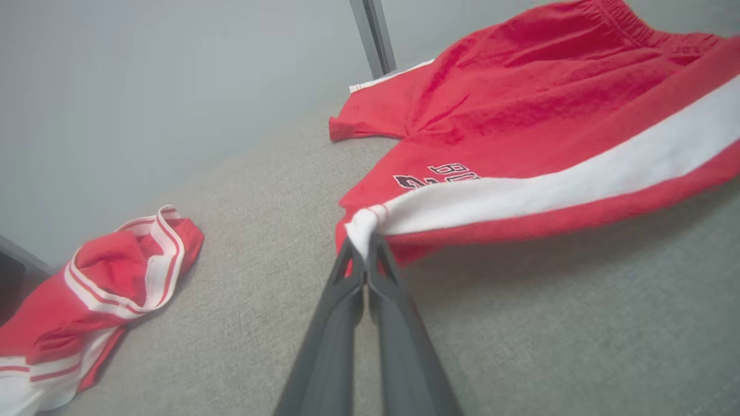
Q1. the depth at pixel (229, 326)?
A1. 18.6cm

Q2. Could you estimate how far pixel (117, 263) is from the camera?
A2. 22.4cm

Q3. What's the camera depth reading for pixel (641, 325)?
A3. 12.8cm

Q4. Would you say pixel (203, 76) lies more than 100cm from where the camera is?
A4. no

